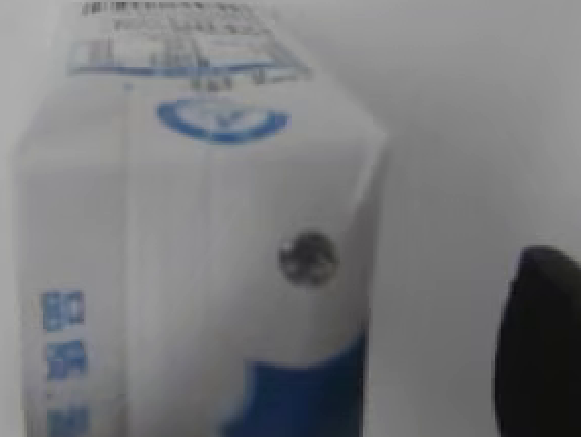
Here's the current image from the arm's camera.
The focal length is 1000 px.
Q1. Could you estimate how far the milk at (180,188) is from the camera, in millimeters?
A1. 94 mm

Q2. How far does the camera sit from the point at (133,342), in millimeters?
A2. 99 mm

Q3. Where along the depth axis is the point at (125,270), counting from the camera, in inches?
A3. 3.8 in

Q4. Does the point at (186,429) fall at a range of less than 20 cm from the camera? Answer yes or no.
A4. yes

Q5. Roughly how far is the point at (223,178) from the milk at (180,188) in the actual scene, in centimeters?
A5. 0.4 cm

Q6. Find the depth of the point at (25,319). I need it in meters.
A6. 0.098 m

